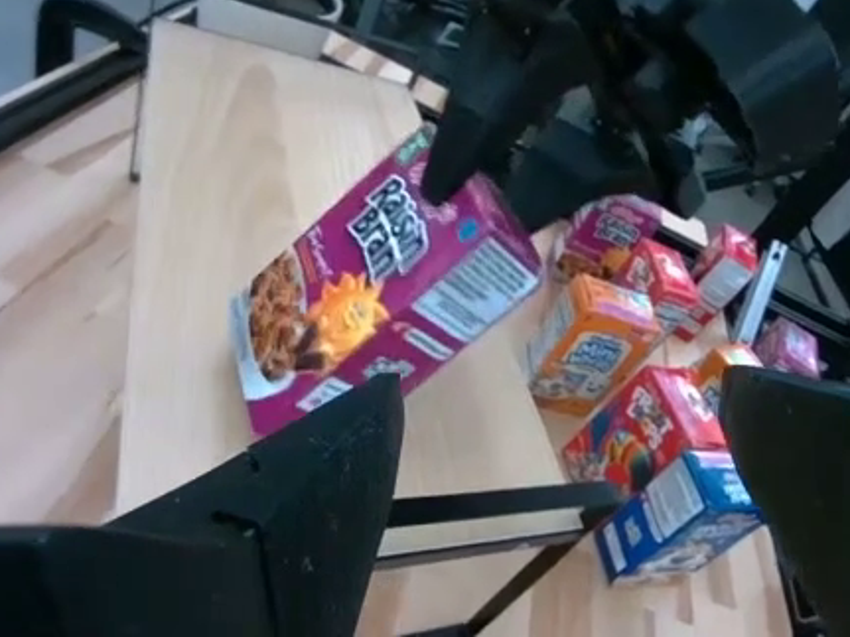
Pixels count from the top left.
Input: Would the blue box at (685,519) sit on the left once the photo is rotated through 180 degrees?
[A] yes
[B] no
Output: [A] yes
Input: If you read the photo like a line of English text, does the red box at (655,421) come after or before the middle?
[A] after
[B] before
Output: [A] after
